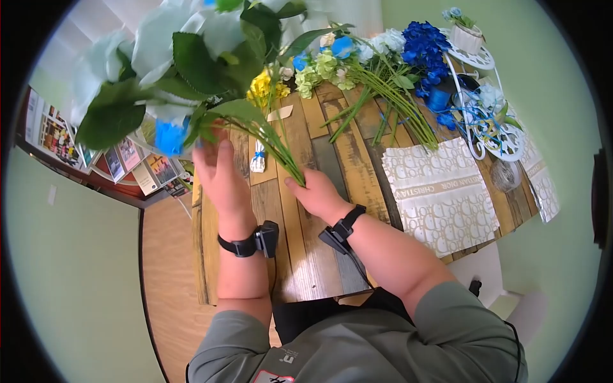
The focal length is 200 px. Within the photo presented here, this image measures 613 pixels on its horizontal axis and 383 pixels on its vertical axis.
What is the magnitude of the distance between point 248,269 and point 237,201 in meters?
0.139

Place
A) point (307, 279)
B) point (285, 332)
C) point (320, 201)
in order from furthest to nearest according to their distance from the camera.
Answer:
point (285, 332), point (307, 279), point (320, 201)

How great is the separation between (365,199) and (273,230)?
0.768 feet

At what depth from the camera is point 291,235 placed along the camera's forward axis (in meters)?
0.474

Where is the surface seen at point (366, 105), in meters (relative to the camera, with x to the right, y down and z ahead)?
(0.180, -0.278, 0.527)

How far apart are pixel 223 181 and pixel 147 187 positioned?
1.148m

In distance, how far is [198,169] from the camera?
10.31 inches

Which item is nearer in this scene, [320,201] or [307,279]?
[320,201]

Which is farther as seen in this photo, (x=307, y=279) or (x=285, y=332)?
(x=285, y=332)

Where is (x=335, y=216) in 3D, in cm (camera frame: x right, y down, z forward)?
(5.4, 3.5, 37.3)

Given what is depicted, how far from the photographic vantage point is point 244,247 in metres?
0.318

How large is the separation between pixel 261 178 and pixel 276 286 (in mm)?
295

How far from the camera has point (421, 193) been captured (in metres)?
0.407

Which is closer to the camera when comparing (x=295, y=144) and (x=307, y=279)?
(x=307, y=279)

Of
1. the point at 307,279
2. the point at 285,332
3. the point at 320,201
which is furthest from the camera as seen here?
the point at 285,332

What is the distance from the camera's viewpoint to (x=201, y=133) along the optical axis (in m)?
0.222

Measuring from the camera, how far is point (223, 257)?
0.326 meters

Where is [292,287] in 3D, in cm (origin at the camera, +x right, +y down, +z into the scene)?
(-3.4, 21.1, 43.3)

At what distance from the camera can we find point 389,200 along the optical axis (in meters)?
0.432

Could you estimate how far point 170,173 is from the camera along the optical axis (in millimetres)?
915

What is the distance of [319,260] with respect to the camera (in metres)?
0.437

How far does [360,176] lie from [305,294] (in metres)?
0.312

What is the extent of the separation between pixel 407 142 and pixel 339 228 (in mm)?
299
